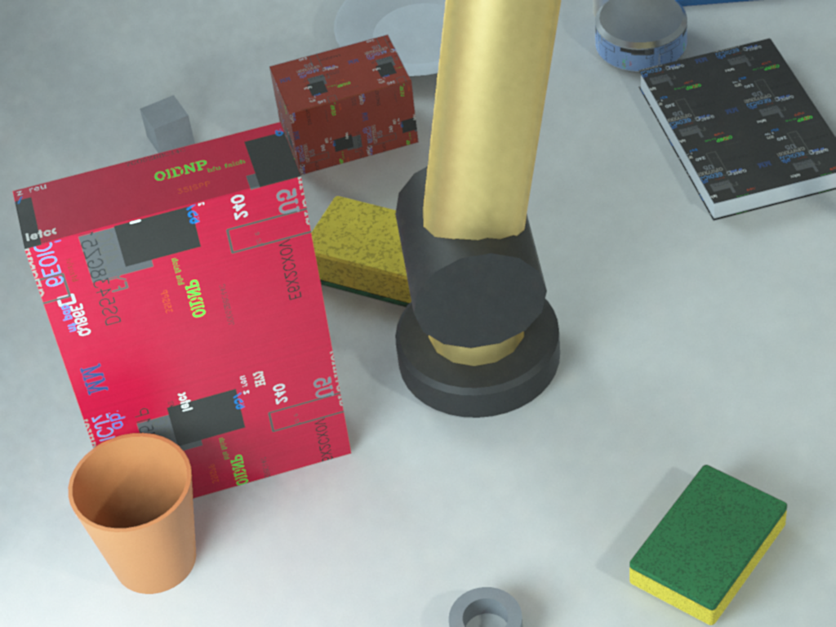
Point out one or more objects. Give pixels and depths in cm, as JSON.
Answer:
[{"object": "cube", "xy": [167, 125], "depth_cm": 165.2}, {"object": "box", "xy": [344, 104], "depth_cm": 159.6}]

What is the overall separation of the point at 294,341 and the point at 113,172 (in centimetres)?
18.4

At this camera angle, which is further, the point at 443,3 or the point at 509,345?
the point at 443,3

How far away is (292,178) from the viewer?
3.943ft

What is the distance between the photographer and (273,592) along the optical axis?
1.33 m

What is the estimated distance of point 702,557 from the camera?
1291mm

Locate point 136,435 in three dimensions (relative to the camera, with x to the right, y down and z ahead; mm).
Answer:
(-203, 88, 1322)

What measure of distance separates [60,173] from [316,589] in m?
0.53

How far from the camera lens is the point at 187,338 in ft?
4.19

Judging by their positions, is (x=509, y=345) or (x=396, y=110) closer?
(x=509, y=345)

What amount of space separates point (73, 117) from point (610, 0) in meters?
0.52

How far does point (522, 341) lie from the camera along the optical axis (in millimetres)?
1432

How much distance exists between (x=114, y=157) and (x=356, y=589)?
1.776 ft

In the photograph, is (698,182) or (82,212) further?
(698,182)

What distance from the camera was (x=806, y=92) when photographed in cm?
162.5

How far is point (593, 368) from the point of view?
4.767ft

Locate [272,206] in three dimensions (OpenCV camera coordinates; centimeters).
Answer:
(-9.7, -7.1, 121.3)

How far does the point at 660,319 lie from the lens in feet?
4.86
